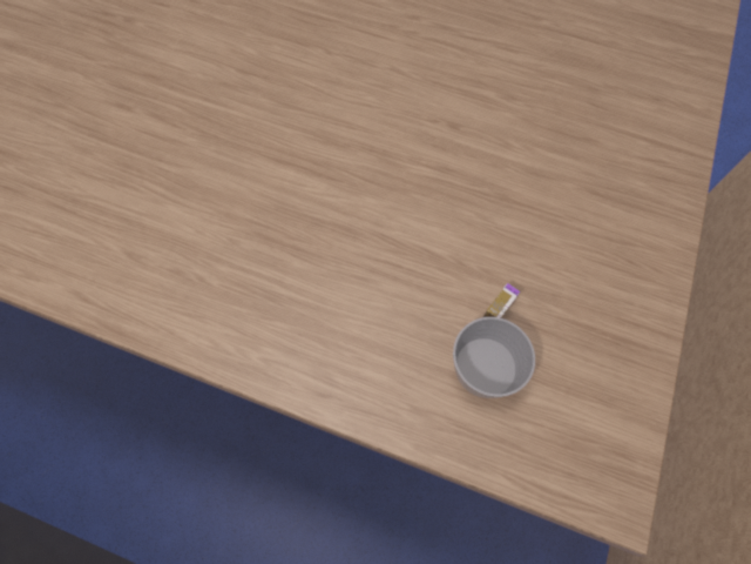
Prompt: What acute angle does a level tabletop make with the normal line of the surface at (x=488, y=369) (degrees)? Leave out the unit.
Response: 90

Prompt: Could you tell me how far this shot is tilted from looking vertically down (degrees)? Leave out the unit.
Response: 24

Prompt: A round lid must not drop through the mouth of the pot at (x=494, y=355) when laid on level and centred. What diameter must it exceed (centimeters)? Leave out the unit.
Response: 9.9

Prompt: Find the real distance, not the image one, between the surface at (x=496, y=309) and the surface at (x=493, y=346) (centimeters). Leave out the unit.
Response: 5.2

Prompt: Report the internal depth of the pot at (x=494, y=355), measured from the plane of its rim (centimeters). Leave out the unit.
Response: 5.3

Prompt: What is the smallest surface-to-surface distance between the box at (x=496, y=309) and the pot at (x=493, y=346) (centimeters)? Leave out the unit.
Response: 1.2

